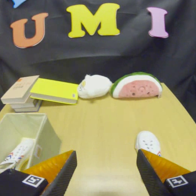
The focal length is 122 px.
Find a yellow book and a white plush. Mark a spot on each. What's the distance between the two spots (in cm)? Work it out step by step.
Yellow book: pixel (54, 91), depth ≈ 60.3 cm
White plush: pixel (94, 86), depth ≈ 63.1 cm
Difference across the image ≈ 21.5 cm
Depth difference = 63.1 - 60.3 = 2.8 cm
Straight-line distance = √(difference across the image² + depth difference²) = √(21.5² + 2.8²) = 21.7 cm
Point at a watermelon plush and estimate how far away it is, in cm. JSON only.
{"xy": [137, 86], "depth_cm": 62.8}
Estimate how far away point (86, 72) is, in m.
0.864
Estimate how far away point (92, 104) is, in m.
0.655
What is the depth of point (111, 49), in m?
0.776
